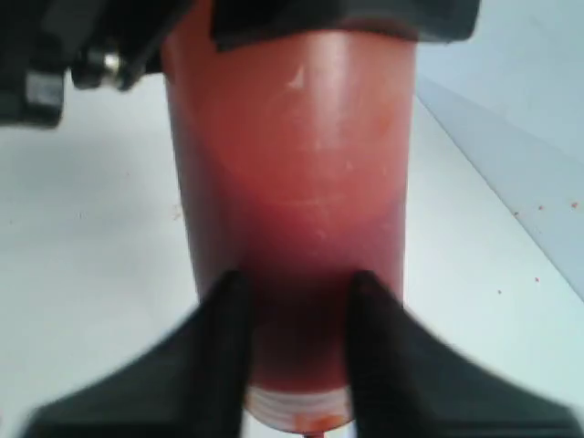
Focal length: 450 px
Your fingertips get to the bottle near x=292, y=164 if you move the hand 0.1 cm to the left, 4.7 cm up and 0.8 cm back.
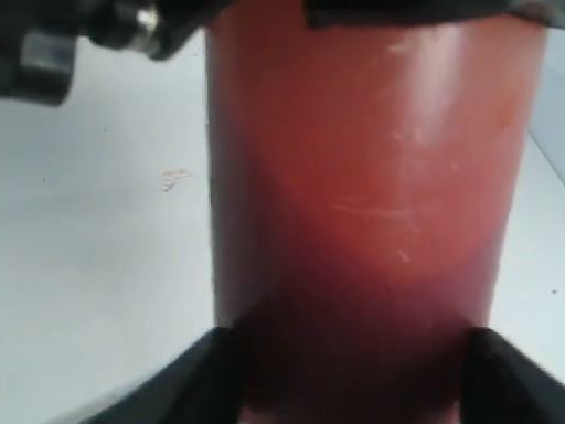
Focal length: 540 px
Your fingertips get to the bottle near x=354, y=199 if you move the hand 0.0 cm to the right, 4.9 cm up and 1.3 cm back.
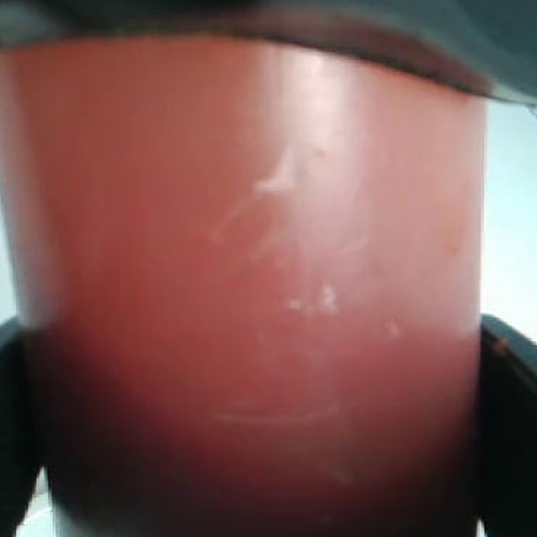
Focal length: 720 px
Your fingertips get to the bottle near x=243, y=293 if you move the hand 0.2 cm to the left, 3.7 cm up and 3.1 cm back.
